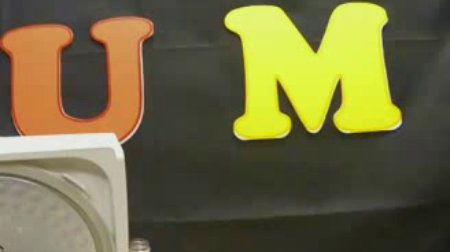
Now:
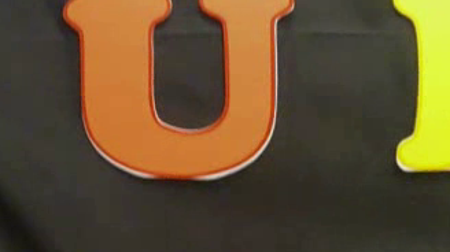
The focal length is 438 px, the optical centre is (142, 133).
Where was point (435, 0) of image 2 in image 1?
[256, 19]
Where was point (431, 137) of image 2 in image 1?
[259, 115]
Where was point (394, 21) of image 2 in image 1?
[226, 36]
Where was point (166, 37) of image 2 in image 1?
[69, 57]
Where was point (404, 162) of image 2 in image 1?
[240, 134]
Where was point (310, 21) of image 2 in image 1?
[166, 40]
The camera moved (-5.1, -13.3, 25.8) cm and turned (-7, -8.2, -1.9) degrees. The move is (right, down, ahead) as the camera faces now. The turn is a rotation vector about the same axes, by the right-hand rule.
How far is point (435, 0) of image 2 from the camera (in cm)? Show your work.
Match in image 1: (256, 19)
Lens distortion: too large to triangulate
Depth by eye ≈ 47.6 cm
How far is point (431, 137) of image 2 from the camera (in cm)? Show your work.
Match in image 1: (259, 115)
Lens distortion: too large to triangulate
Depth by eye ≈ 50.4 cm
